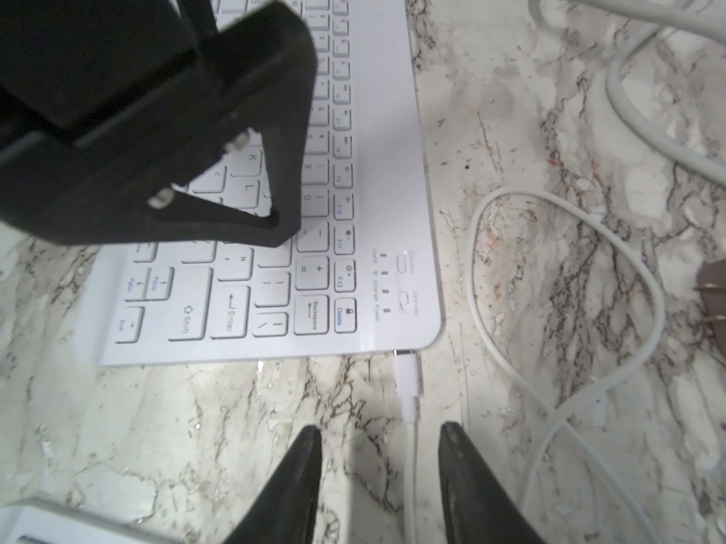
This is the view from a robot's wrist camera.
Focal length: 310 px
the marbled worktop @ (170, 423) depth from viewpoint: 0.124 m.
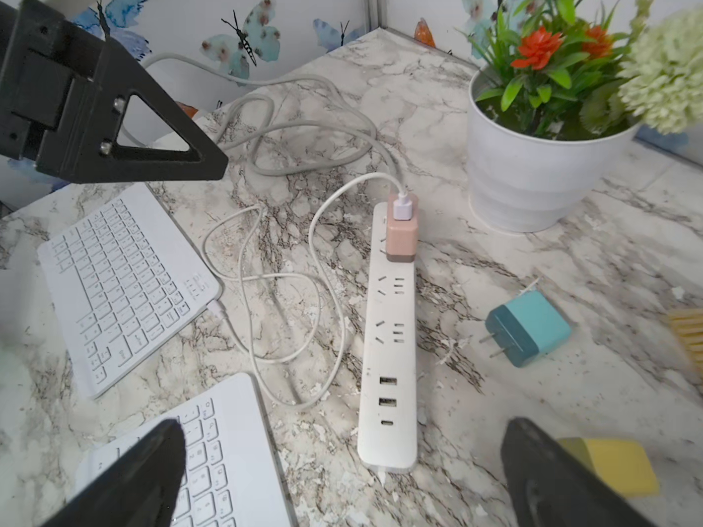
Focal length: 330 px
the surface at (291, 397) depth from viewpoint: 0.281 m.
